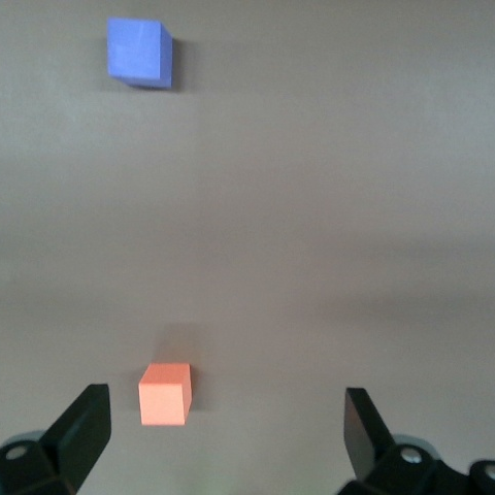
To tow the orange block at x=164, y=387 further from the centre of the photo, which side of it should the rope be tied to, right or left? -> left
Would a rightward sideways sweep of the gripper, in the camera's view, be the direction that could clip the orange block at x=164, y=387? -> no
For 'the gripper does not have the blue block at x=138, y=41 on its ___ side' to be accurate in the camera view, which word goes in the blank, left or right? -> right
